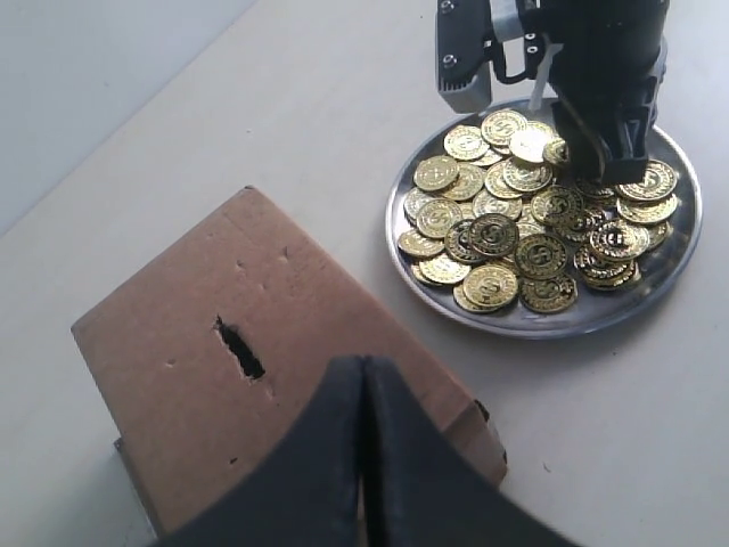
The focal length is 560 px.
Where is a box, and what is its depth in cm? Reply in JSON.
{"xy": [198, 415], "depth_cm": 26.4}
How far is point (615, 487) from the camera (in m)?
0.29
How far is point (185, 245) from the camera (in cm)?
32.6
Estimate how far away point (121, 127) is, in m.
0.60
